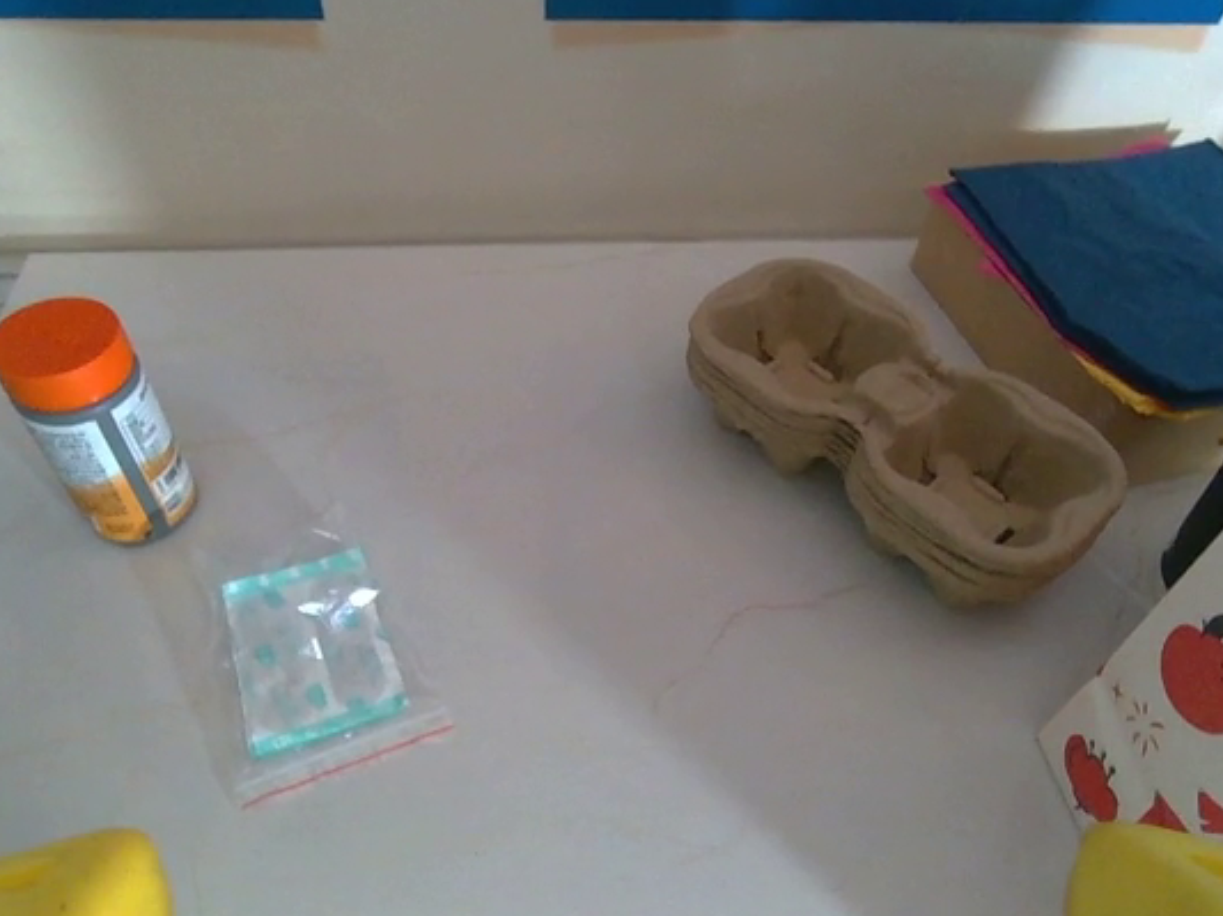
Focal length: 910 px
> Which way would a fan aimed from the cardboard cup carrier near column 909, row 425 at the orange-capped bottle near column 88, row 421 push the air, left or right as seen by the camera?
Left
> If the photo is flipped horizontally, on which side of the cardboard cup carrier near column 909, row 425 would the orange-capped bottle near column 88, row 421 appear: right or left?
Right
